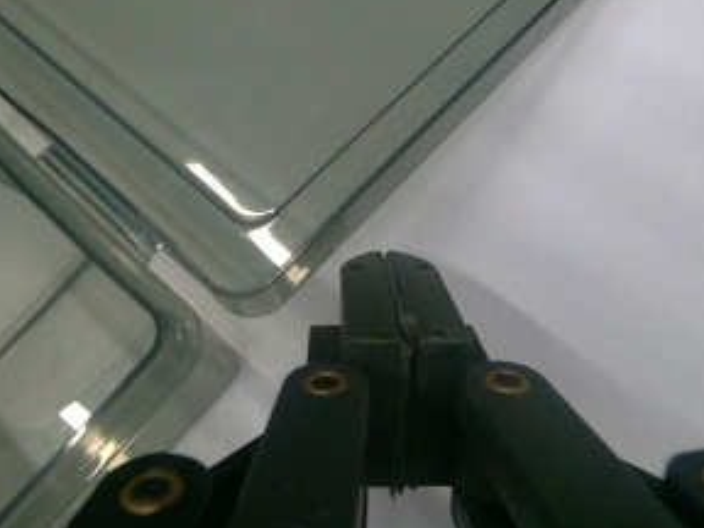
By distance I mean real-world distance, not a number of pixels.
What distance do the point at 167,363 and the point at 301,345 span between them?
3.1 cm

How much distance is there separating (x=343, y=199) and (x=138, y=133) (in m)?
0.057

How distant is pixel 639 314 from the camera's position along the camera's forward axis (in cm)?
11.0

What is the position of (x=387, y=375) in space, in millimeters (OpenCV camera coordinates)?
(5, 16, 77)

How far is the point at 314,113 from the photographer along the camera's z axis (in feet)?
0.432

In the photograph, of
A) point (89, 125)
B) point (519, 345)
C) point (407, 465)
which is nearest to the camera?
point (407, 465)

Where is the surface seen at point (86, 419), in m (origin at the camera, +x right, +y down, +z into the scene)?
(-0.059, 0.035, 0.117)

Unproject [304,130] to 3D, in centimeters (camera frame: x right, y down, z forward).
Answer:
(-1.2, -3.3, 13.1)

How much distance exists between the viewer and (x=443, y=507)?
0.096m

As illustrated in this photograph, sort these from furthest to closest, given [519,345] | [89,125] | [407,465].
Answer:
1. [89,125]
2. [519,345]
3. [407,465]

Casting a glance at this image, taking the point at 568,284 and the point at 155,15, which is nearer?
the point at 568,284

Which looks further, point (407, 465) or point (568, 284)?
point (568, 284)

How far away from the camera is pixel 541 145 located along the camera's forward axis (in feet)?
0.403

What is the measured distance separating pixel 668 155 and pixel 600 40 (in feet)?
0.109

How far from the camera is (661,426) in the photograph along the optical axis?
104 millimetres

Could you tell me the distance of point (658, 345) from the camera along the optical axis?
0.353ft

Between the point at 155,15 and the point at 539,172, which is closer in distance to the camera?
the point at 539,172

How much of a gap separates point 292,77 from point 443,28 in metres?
0.040

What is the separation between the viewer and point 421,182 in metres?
0.124

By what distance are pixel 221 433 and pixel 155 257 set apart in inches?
1.74

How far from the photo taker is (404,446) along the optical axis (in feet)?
0.261

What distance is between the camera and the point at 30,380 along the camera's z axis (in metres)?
0.120
